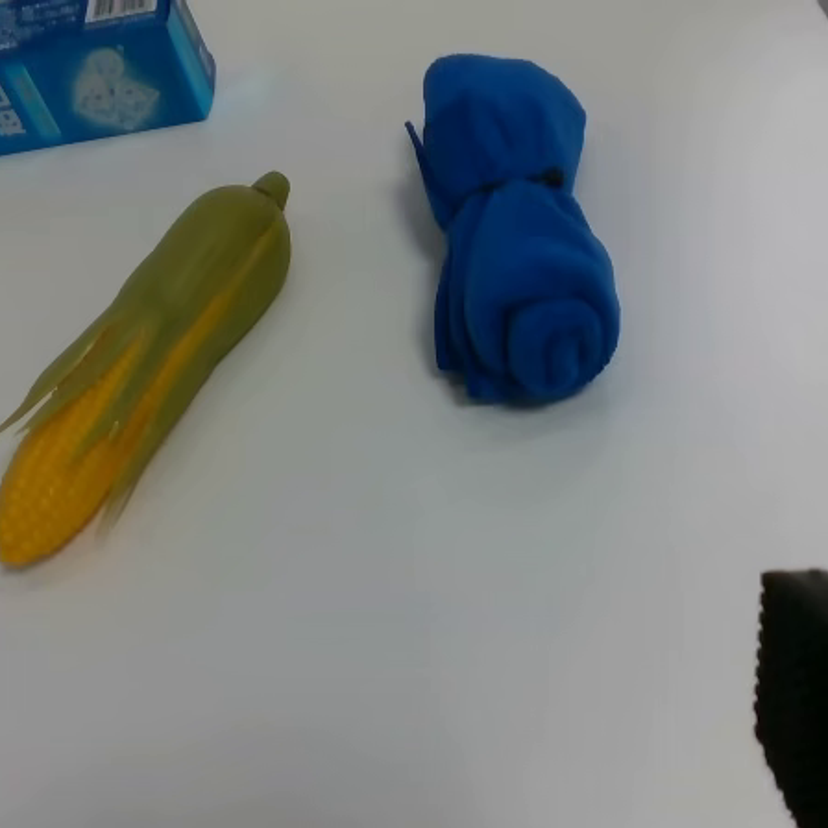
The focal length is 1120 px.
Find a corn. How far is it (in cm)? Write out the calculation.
Location: (148, 370)
Opposite edges: (91, 324), (186, 409)
Apparent size = sqrt((186 - 91)**2 + (409 - 324)**2) = 127 px
Actual size ~ 4.7 cm
Depth = focal length * actual size / apparent size = 1120 * 4.7 / 127 = 41.4 cm
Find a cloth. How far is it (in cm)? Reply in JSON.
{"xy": [520, 230], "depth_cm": 40.0}
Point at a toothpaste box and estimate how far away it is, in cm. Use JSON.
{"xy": [8, 84], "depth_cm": 50.4}
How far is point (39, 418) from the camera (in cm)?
39.9
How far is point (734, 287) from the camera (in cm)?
44.8
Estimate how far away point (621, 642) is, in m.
0.36
